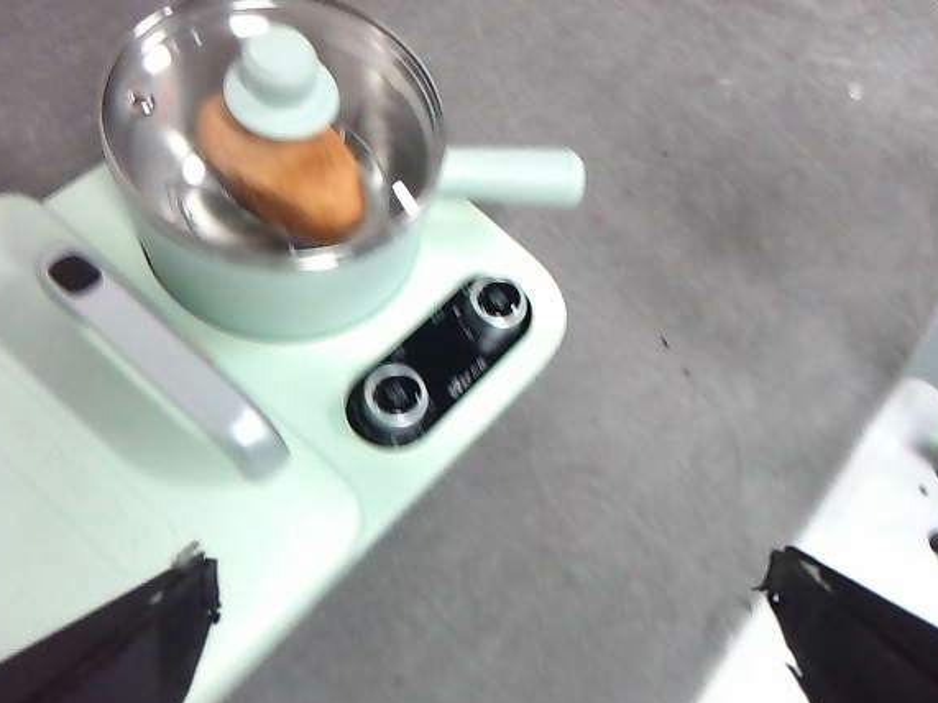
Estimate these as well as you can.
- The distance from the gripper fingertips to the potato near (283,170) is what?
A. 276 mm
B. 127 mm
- A
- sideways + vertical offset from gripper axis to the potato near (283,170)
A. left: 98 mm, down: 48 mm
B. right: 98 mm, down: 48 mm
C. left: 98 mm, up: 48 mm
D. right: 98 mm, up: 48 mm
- C
